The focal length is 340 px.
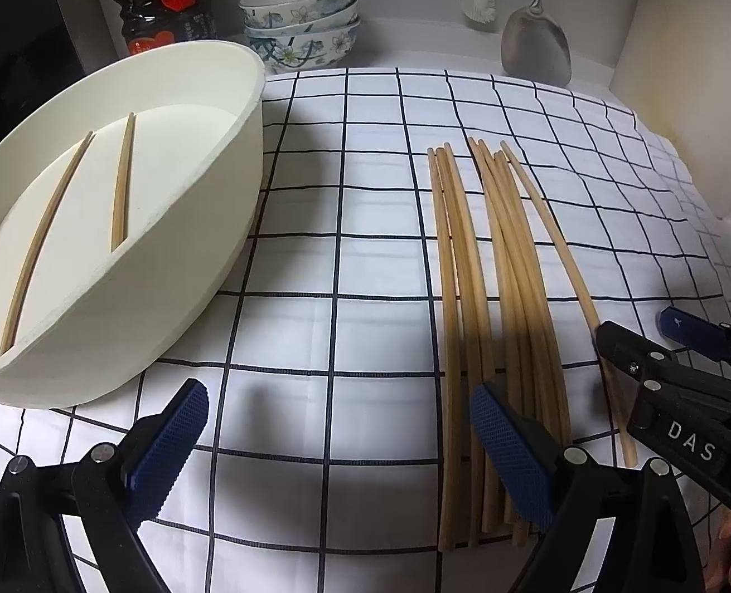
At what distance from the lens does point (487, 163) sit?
0.732ft

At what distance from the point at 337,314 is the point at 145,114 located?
25.3cm

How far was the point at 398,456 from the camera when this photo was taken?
0.13 meters

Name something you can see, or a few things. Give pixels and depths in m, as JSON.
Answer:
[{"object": "cream tray", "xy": [206, 261], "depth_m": 0.128}]

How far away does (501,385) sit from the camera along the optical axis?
0.15 meters

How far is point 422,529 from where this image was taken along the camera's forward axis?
0.373 ft

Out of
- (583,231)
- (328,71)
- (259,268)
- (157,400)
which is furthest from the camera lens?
(328,71)

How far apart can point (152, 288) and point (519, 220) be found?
0.648ft

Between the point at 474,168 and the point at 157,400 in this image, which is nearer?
the point at 157,400

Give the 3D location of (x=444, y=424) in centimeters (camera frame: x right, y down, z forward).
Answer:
(3.5, 5.5, 13.7)

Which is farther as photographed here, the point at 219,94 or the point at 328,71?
the point at 328,71

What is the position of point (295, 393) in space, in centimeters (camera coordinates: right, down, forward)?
(-3.0, 4.2, 14.2)

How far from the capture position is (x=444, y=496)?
121 mm

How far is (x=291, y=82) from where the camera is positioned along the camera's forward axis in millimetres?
267

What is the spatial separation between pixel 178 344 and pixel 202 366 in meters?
0.02

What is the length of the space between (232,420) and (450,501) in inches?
3.87

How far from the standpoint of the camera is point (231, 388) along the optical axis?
0.14 m

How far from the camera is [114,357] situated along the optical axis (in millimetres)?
104
